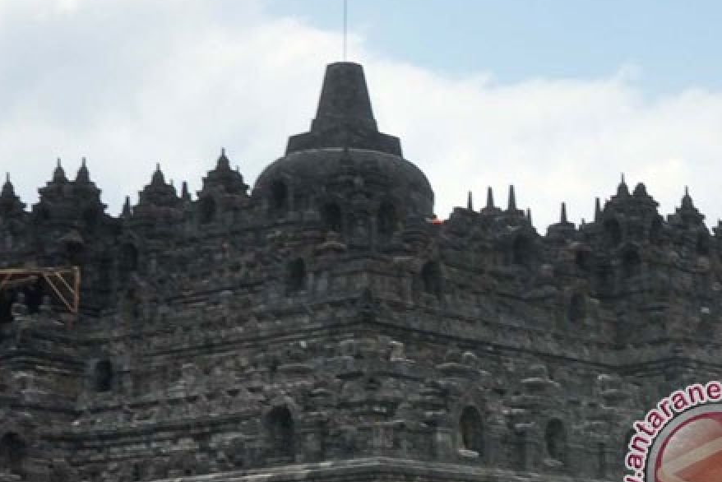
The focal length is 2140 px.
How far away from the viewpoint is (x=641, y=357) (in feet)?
219

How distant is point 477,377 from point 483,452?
2305 mm

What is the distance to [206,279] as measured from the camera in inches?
2546

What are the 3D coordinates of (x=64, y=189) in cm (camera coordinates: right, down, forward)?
(-973, -169, 7008)

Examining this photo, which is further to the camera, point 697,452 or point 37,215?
point 37,215

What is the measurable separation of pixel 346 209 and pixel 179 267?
276 inches

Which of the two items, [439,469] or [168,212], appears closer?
[439,469]

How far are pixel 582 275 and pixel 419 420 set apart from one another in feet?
49.9

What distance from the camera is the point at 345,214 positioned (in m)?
61.8

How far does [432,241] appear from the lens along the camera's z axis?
6177 cm

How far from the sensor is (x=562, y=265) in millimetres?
67069

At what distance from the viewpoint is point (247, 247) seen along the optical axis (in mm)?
65010

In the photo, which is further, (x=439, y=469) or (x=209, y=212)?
(x=209, y=212)

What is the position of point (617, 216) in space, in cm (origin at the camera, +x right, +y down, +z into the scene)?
(847, -80, 7092)

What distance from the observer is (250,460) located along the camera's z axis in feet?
186

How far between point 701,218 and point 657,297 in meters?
6.73

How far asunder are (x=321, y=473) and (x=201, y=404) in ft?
20.9

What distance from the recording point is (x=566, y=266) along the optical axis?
66884 mm

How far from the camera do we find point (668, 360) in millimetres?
66070

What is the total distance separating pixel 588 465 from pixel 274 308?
983 centimetres

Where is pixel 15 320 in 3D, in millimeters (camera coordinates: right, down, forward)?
(-10409, 2389, 64257)
